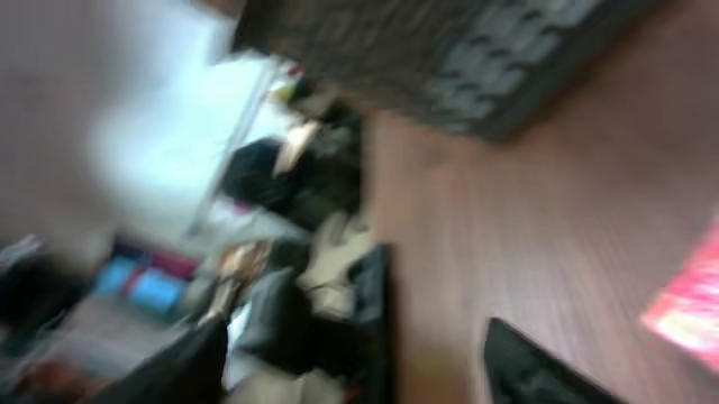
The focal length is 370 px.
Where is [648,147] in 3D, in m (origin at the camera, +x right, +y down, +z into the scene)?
(0.194, -0.035, 0.238)

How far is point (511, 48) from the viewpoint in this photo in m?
0.31

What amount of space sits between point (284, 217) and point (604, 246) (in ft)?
7.88

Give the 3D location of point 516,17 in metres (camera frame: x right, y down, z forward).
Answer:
(0.129, -0.149, 0.292)

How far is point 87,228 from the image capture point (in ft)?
10.27

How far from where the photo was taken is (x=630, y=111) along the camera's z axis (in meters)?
0.26

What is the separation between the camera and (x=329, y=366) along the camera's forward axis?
340mm

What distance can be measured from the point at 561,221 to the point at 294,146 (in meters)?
2.08

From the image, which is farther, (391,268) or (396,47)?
(391,268)

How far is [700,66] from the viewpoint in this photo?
23.1 centimetres

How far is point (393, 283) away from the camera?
44.3 centimetres

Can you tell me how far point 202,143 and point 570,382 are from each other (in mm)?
3020

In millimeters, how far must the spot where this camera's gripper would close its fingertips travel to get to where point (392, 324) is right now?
333

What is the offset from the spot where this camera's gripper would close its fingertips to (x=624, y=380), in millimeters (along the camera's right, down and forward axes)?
(148, 64, 104)

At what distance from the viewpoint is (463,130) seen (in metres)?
0.37

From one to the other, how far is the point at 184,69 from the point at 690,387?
2867mm

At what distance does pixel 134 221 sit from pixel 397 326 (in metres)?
3.36

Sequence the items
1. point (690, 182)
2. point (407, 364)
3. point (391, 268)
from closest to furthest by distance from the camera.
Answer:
1. point (690, 182)
2. point (407, 364)
3. point (391, 268)

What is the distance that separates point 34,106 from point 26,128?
20.2 centimetres

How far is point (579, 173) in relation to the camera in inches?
10.87

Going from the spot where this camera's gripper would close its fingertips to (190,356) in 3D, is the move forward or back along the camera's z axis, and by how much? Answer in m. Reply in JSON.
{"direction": "back", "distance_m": 0.023}

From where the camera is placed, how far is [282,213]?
2.53 metres

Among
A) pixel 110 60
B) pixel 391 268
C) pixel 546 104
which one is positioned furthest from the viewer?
pixel 110 60

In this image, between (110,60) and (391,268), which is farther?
(110,60)

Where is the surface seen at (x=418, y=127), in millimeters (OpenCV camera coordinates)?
(95, -113, 556)

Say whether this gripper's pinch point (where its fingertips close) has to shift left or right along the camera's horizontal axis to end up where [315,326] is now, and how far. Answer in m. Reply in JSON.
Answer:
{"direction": "left", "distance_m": 0.038}

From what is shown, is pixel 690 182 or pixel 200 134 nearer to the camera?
pixel 690 182
